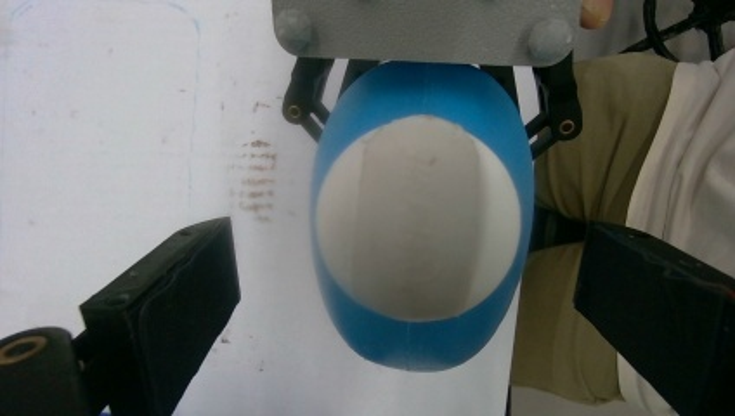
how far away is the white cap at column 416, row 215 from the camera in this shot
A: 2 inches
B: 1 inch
A
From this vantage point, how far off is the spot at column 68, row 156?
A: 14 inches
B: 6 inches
A
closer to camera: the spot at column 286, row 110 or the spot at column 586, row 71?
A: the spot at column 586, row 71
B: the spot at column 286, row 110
B
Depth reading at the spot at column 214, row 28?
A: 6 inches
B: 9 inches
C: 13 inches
C
